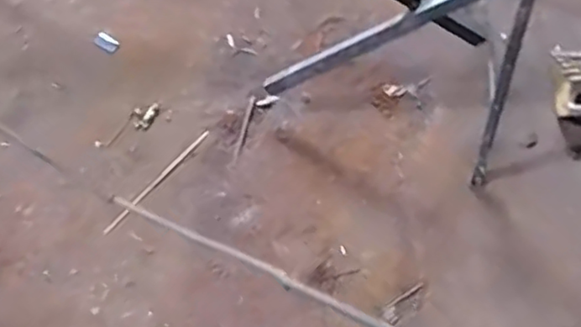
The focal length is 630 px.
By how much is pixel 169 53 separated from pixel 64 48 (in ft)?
0.990

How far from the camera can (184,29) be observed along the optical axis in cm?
178.8

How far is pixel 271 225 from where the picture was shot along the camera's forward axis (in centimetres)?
152.3

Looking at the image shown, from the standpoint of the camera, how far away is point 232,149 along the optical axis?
5.332ft

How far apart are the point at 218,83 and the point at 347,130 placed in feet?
1.226

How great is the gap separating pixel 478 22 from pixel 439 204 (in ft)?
1.595

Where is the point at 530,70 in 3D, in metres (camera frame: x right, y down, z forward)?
(0.675, -0.263, 1.791)

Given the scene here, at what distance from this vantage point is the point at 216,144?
1.626 metres

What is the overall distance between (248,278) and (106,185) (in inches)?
17.43

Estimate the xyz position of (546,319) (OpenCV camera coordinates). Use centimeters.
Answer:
(59.2, 36.2, 147.5)

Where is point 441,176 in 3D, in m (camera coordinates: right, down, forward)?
(0.391, 0.035, 1.647)

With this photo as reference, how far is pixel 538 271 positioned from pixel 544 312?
100 millimetres

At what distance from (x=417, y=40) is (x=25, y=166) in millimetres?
1083

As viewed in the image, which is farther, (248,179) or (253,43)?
(253,43)

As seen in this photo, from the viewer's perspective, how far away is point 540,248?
5.121ft

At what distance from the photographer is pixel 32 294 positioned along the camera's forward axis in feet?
4.716

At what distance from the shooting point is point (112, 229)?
1.512 meters

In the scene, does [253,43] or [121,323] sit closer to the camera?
[121,323]

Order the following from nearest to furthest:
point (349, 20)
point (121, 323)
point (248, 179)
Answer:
point (121, 323) → point (248, 179) → point (349, 20)

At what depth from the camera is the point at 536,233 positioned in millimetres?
1579

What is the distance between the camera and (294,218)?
153.3 centimetres

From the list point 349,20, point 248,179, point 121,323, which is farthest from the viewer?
point 349,20
